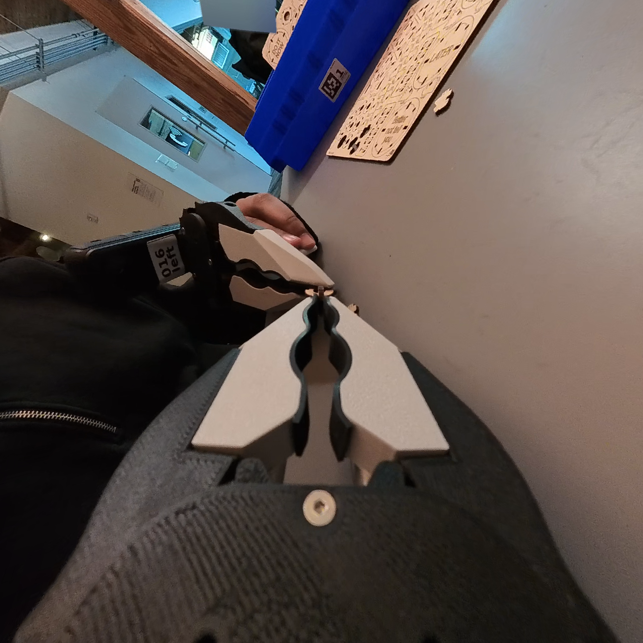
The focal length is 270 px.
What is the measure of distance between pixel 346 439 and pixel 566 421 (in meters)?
0.072

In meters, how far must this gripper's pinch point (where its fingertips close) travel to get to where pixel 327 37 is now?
0.408

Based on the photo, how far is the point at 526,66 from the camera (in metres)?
0.150

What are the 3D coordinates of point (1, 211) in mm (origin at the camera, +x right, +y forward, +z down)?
(-4342, 3657, -1491)

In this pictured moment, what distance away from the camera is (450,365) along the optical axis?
0.123 meters

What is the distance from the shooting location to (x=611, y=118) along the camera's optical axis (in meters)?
0.106

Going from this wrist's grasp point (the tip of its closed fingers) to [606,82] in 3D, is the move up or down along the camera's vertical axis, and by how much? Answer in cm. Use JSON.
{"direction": "up", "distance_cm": 8.5}

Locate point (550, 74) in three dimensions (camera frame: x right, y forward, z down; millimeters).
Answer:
(115, 136, -124)

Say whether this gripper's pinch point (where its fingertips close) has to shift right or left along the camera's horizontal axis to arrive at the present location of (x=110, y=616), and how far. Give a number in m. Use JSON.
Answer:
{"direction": "left", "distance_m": 0.030}

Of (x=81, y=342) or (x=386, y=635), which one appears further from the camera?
(x=81, y=342)

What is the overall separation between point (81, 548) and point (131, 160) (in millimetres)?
4657

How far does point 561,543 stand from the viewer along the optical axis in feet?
0.252

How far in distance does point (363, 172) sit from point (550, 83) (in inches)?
6.20

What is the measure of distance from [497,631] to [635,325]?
0.301 ft

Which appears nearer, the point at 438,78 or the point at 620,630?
the point at 620,630

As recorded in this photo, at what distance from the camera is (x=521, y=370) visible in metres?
0.100

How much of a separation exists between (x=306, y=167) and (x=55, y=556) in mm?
533

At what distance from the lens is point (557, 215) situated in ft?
0.359

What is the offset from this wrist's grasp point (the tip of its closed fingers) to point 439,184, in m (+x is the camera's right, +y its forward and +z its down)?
(0.076, 0.020, -0.074)

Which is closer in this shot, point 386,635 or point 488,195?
point 386,635

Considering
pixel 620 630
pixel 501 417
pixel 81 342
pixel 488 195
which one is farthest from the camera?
pixel 81 342

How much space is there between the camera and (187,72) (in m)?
1.468

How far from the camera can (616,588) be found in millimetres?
67

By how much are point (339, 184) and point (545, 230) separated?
24.5cm

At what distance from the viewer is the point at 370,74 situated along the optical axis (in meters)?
0.364

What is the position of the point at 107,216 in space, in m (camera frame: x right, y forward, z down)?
(-3.035, 3.823, -1.483)

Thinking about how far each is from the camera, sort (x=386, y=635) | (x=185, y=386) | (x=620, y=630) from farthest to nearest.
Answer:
(x=185, y=386), (x=620, y=630), (x=386, y=635)
